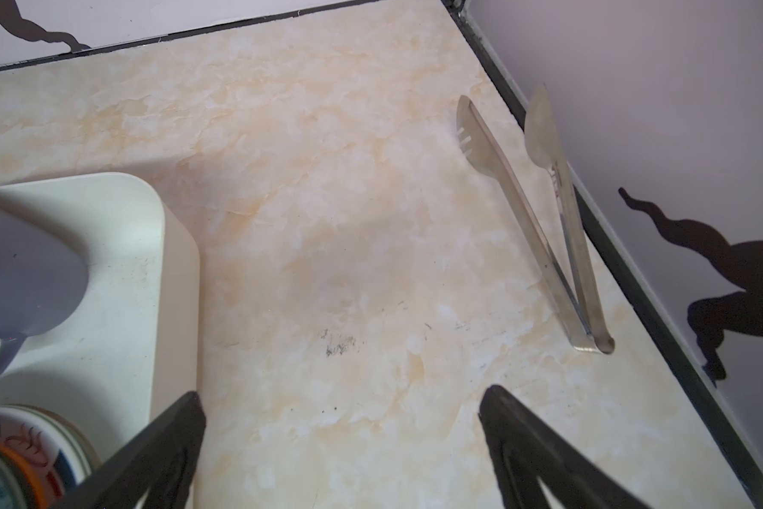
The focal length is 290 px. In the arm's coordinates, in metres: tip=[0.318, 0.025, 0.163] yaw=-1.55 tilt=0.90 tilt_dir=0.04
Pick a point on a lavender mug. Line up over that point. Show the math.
Lavender mug: pixel (16, 279)
Going straight down, the gripper lands at: (346, 392)
Error right in the picture ≈ -0.227 m
Error up in the picture ≈ 0.069 m
Picture right, in the arm's axes = (cos(yaw), sin(yaw)) = (cos(-1.55), sin(-1.55)) = (0.021, -1.000)
Picture up, in the arm's axes = (-sin(yaw), cos(yaw)) = (1.000, 0.021)
Move = error right × picture right + error up × picture up = -0.227 × (0.021, -1.000) + 0.069 × (1.000, 0.021) = (0.064, 0.228) m
Goal = tip + move = (0.318, 0.025) + (0.064, 0.228) = (0.382, 0.253) m
Distance to move = √(0.064² + 0.228²) = 0.237 m
Lined up before moving (within 0.02 m)? 0.237 ≥ 0.02, so no
